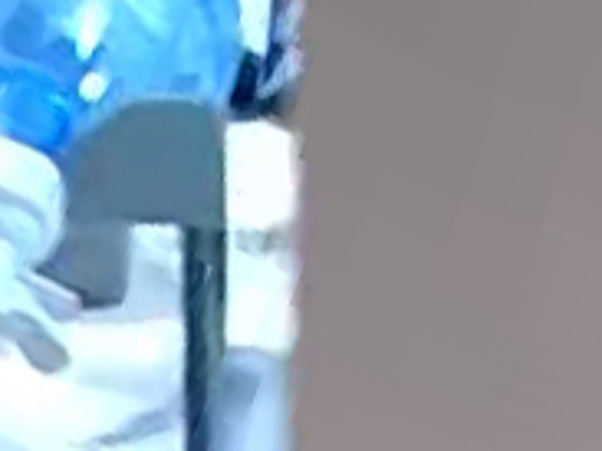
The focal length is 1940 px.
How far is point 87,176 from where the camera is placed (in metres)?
0.89

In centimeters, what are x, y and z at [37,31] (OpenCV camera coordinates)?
(-11.7, -8.6, 85.9)

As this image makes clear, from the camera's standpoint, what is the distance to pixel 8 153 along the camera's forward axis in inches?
31.50

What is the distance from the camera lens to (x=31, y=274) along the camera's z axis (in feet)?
2.60

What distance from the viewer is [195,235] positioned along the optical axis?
86.6 centimetres

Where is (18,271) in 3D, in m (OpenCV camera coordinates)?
(-0.117, 0.019, 0.797)

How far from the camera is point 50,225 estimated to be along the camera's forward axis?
0.80 meters

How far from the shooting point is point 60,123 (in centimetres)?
87.5

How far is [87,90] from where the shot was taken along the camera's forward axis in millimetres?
859

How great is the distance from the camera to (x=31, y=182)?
2.618 ft

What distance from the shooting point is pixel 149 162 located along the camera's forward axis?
2.806 feet
